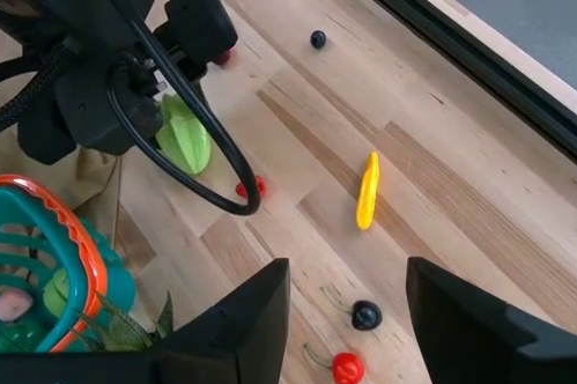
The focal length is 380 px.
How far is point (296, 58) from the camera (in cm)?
35.8
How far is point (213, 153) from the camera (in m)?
0.37
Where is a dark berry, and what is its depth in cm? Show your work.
Pixel: (364, 310)
Endpoints: (352, 315), (382, 315)
Apparent size = 382 - 352 = 30 px
Actual size ≈ 2.3 cm
Depth = focal length · actual size / apparent size = 380 · 2.3 / 30 = 29.1 cm
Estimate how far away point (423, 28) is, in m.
0.33
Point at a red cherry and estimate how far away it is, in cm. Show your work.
Pixel: (347, 362)
Endpoints: (332, 370), (364, 370)
Apparent size = 364 - 332 = 32 px
Actual size ≈ 2.5 cm
Depth = focal length · actual size / apparent size = 380 · 2.5 / 32 = 29.7 cm
